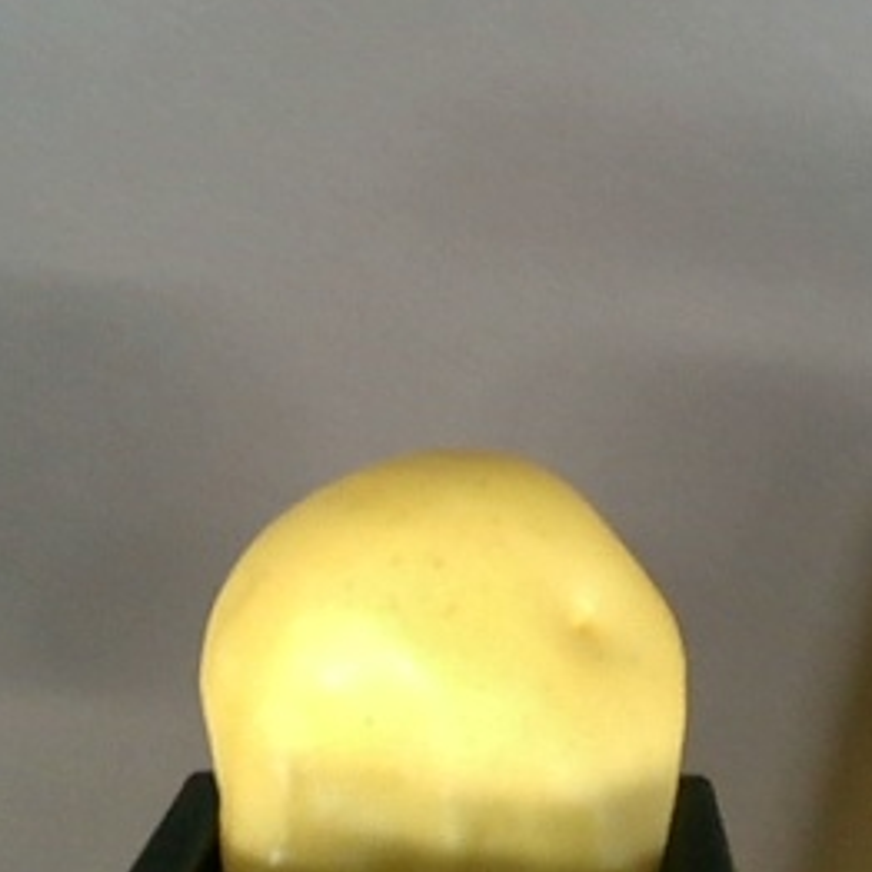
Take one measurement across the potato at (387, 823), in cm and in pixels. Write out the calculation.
Real size ≈ 4.9 cm
Endpoints: (218, 823), (670, 823)
Apparent size = 670 - 218 = 452 px
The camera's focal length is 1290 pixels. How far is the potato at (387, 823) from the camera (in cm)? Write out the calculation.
Distance = focal length × real size / apparent size = 1290 × 4.9 / 452 = 14.0 cm
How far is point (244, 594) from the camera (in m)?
0.14
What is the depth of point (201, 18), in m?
0.26
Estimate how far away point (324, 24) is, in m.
0.26
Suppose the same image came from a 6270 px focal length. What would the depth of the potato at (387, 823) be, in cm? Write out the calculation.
Distance = focal length × real size / apparent size = 6270 × 4.9 / 452 = 68.0 cm
